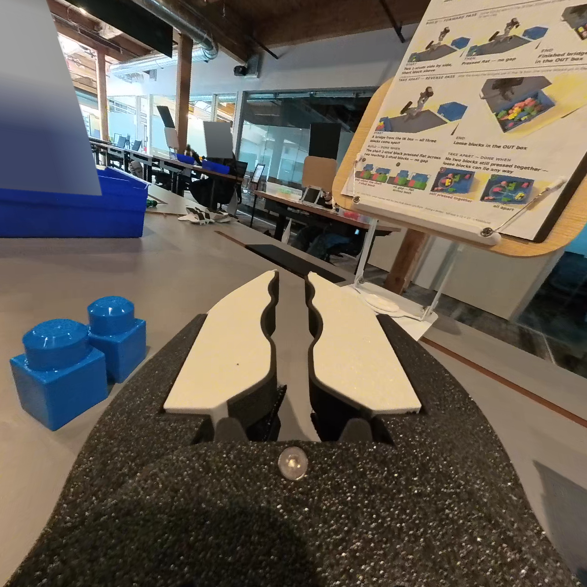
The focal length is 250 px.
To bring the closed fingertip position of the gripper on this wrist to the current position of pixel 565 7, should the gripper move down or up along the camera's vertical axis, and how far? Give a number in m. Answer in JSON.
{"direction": "up", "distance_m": 0.342}

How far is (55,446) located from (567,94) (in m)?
0.580

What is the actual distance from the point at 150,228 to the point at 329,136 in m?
1.736

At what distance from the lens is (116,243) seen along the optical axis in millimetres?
428

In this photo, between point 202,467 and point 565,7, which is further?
point 565,7

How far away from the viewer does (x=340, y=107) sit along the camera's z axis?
4.029 meters

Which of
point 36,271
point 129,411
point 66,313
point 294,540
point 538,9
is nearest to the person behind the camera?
point 294,540

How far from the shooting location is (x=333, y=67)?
3.899m

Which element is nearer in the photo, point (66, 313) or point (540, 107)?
point (66, 313)

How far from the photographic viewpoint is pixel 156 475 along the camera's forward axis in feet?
0.153

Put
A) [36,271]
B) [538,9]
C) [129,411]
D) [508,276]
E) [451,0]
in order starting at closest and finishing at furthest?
[129,411] < [36,271] < [538,9] < [451,0] < [508,276]

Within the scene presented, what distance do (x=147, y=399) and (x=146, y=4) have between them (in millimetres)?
5673

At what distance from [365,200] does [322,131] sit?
5.940ft

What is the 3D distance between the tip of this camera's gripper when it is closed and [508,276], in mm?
3850

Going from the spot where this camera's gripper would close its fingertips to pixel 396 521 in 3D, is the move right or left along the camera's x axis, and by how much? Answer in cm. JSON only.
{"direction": "right", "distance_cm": 1.8}

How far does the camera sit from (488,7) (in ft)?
1.156

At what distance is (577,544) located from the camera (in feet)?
0.512

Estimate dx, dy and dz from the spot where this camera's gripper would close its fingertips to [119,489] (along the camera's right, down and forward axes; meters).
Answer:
(-0.033, 0.048, -0.095)

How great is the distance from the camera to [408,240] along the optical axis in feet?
7.666

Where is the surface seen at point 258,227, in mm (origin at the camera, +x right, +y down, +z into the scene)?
(-670, -1272, 4713)

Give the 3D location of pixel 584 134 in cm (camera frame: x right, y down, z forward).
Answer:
(32.9, -18.0, 27.9)

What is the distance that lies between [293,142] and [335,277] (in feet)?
16.713

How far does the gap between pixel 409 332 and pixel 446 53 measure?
1.410ft

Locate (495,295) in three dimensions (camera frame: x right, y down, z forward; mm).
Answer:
(2529, 25, 3089)

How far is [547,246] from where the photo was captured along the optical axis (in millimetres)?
287

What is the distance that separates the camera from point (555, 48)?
303mm

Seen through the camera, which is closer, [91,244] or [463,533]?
[463,533]
